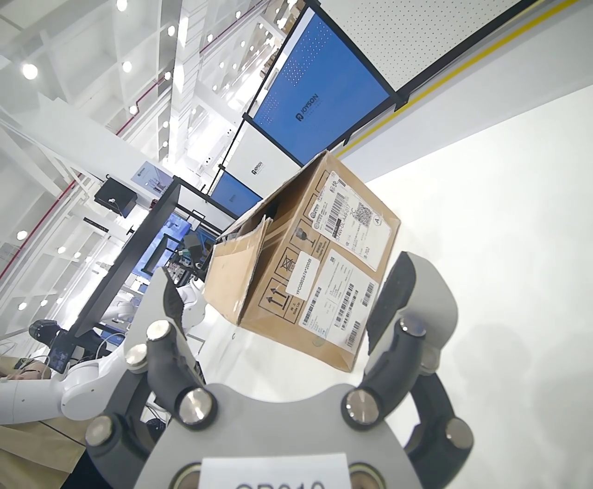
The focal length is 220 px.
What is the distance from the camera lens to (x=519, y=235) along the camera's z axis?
199 mm

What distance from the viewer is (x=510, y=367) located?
16.3cm

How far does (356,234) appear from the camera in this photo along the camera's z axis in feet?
0.979

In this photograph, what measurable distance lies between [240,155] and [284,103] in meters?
1.167

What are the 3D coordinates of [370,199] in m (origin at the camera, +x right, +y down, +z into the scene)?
(0.115, -0.067, 0.313)

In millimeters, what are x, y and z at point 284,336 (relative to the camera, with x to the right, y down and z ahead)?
(-5, 96, 239)

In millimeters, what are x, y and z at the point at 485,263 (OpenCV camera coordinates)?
(198, 16, 214)

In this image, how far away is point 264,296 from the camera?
0.233 metres

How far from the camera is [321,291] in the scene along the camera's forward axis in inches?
10.44

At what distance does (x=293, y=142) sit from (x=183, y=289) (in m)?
2.868

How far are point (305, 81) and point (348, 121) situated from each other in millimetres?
625

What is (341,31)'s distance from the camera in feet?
5.620

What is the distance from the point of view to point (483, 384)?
173 mm

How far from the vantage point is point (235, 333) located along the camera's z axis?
25.99 inches

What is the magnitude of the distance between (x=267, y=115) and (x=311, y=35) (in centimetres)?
106.7

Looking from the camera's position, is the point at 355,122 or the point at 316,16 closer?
the point at 316,16

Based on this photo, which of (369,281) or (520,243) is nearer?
(520,243)

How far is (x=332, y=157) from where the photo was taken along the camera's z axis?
0.287 meters

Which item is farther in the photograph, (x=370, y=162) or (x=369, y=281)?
(x=370, y=162)

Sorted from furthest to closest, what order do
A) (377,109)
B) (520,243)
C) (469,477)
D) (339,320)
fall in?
1. (377,109)
2. (339,320)
3. (520,243)
4. (469,477)

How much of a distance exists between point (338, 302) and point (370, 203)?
0.145 m

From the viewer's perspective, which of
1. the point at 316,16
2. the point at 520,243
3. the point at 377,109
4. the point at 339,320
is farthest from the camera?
the point at 377,109

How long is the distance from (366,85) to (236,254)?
8.081 feet
